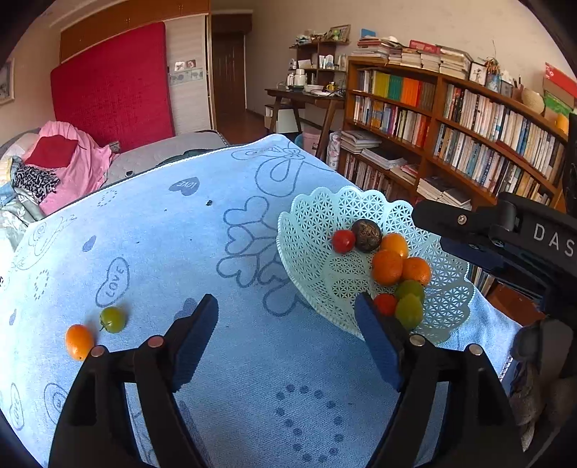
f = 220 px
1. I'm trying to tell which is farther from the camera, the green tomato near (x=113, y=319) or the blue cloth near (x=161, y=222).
blue cloth
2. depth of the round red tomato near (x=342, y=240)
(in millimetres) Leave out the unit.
247
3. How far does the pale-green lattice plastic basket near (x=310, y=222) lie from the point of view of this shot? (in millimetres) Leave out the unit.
254
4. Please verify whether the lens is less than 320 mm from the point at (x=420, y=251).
yep
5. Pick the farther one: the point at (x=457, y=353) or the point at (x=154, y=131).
point at (x=154, y=131)
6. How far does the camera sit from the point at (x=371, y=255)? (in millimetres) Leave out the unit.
256
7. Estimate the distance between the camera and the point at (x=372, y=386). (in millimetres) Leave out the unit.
148
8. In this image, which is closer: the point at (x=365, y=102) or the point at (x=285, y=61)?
point at (x=365, y=102)
